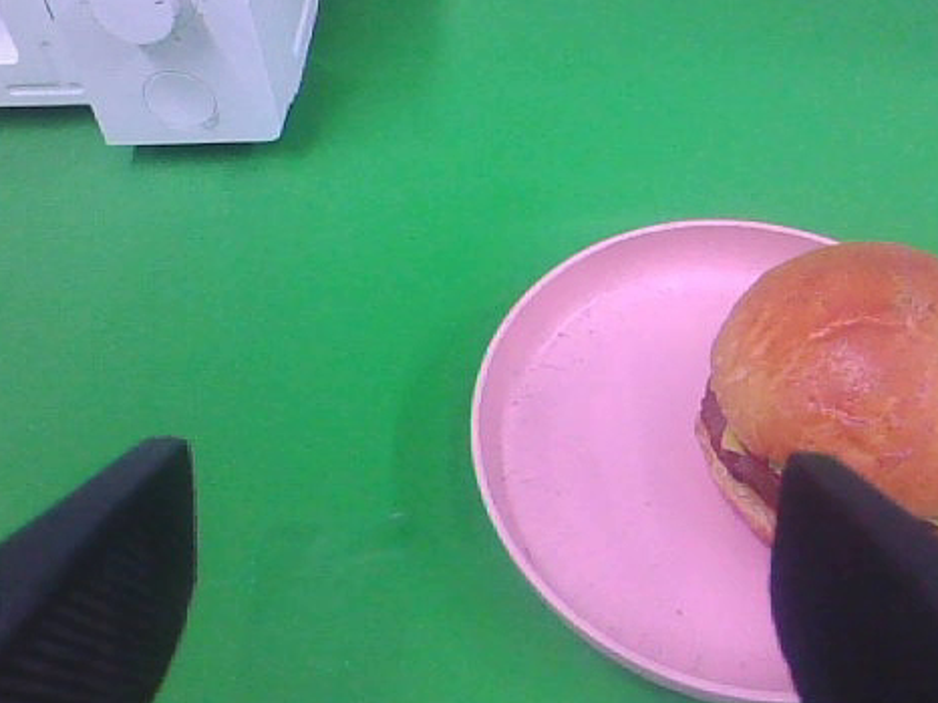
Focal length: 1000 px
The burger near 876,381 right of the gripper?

yes

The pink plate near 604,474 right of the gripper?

yes

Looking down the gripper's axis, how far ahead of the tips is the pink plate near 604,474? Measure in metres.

0.228 m

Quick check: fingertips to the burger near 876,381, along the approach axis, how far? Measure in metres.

0.153 m

